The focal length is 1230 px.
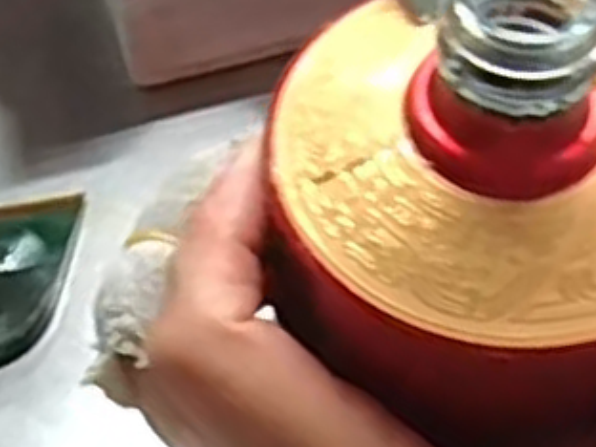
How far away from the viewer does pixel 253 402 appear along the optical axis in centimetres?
21.0

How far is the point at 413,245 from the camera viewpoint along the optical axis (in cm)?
20.5

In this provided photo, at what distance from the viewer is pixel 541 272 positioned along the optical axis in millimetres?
202

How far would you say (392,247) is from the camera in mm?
206

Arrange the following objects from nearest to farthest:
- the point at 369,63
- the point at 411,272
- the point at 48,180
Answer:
the point at 411,272
the point at 369,63
the point at 48,180

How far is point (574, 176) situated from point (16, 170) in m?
0.270

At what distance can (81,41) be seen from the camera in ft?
1.538

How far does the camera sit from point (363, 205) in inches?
8.25

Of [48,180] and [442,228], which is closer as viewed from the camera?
[442,228]

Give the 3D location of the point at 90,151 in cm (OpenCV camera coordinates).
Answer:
(-7.4, -2.6, 43.7)

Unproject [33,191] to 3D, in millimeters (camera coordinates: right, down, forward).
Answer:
(-92, -11, 424)

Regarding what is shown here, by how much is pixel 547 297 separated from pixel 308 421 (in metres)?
0.045

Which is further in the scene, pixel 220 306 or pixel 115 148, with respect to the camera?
pixel 115 148

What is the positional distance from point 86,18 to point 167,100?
5.3 cm

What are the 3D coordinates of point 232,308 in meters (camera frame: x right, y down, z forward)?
(-0.011, 0.015, 0.212)

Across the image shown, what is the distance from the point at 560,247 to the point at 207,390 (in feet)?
0.208

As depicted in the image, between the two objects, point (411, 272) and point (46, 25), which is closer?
point (411, 272)

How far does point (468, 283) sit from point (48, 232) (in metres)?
0.237

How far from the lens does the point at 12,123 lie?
1.467 ft

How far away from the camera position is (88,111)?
0.453 metres

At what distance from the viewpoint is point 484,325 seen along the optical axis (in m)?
0.200

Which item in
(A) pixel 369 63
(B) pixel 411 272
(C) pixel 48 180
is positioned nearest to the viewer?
(B) pixel 411 272
